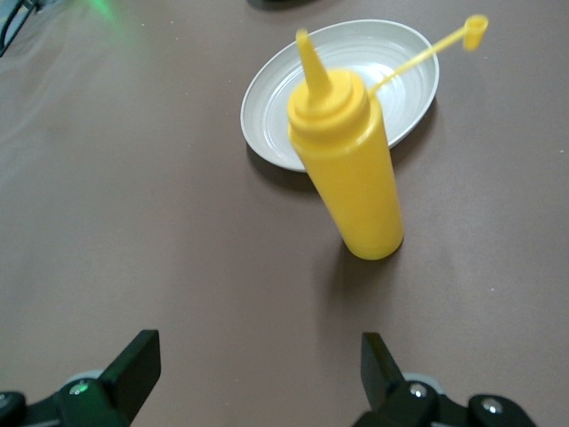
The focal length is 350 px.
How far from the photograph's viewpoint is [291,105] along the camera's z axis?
0.164m

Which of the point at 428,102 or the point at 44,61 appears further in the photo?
the point at 44,61

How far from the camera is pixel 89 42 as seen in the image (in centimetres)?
66.4

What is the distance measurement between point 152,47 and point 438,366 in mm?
604

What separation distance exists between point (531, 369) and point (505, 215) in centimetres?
10.5

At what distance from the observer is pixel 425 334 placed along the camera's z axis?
0.770 ft

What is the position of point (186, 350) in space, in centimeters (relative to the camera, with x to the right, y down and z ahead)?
(-8.6, 11.5, 29.2)

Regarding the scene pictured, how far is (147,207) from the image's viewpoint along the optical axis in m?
0.392

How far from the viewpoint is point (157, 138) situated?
1.464ft

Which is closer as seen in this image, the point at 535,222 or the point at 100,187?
the point at 535,222

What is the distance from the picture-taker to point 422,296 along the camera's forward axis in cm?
24.6

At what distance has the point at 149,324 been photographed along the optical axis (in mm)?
317

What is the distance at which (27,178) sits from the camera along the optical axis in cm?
51.2

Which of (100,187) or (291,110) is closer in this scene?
(291,110)

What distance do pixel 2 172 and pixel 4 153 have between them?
49 mm

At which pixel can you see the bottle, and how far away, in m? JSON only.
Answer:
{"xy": [351, 169], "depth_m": 0.170}

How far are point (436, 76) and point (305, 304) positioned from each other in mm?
226

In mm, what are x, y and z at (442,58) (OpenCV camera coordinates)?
(156, -158, 343)
